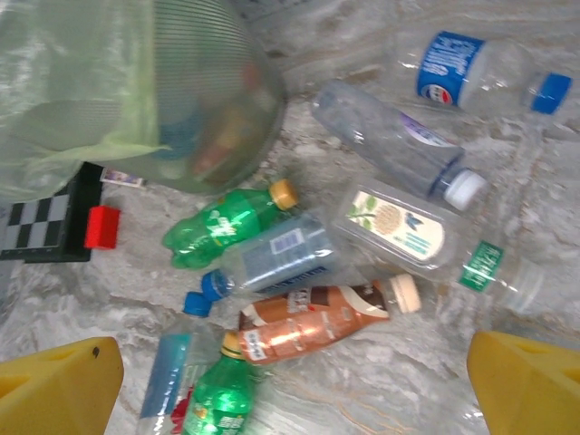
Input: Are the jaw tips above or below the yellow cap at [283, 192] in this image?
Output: below
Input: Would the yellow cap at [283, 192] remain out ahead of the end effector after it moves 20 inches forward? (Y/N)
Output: N
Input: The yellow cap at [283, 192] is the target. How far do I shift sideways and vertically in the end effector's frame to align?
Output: left: 0.3 inches; down: 2.3 inches
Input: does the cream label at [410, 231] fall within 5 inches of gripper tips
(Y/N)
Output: N
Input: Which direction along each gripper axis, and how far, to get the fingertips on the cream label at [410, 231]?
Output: right: 3.7 inches; down: 2.2 inches; forward: 7.0 inches
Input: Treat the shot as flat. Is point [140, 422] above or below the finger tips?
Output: below
